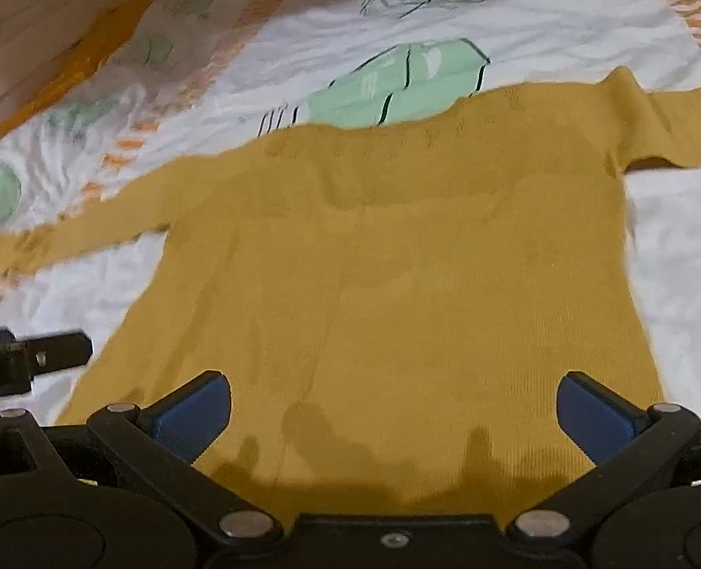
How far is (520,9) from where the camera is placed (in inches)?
24.53

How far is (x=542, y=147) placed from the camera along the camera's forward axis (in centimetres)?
37.0

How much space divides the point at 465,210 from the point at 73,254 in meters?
0.441

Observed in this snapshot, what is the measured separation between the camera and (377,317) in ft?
1.004

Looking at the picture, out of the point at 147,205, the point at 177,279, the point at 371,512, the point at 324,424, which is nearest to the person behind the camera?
the point at 371,512

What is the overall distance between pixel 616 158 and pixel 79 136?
0.830m

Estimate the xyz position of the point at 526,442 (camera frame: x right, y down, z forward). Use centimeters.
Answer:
(7.6, 7.1, 20.6)

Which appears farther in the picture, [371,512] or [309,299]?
[309,299]

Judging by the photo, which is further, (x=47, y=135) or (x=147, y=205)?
(x=47, y=135)

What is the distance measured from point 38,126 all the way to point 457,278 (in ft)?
2.794

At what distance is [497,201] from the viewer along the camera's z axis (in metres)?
0.343

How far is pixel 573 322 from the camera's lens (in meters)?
0.245

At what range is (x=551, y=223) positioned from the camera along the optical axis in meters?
0.308

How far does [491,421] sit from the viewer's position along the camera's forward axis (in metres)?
0.222

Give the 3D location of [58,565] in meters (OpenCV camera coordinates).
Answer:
(-0.035, 0.034, 0.046)

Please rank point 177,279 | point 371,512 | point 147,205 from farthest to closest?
point 147,205 → point 177,279 → point 371,512

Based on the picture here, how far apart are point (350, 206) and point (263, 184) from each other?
0.118 metres

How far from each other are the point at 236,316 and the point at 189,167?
0.281 m

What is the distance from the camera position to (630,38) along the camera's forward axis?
48.5 centimetres

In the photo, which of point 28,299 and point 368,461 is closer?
point 368,461

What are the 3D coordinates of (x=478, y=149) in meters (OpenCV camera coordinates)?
(0.106, -0.113, 0.400)

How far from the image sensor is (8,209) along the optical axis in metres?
0.658

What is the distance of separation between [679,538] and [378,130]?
0.479 meters
